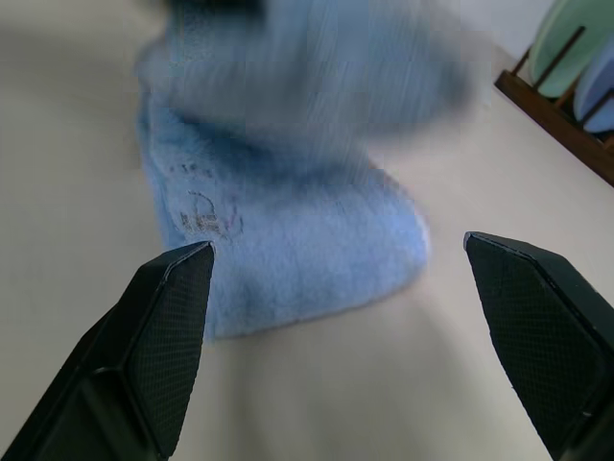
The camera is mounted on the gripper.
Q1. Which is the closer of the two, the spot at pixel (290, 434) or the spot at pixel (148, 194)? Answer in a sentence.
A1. That's the spot at pixel (290, 434).

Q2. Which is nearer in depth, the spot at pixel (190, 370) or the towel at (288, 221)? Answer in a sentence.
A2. The spot at pixel (190, 370) is closer to the camera.

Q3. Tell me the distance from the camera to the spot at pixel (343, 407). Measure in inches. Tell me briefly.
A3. Roughly 5.3 inches.

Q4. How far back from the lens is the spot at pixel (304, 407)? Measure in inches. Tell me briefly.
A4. Depth: 5.2 inches.

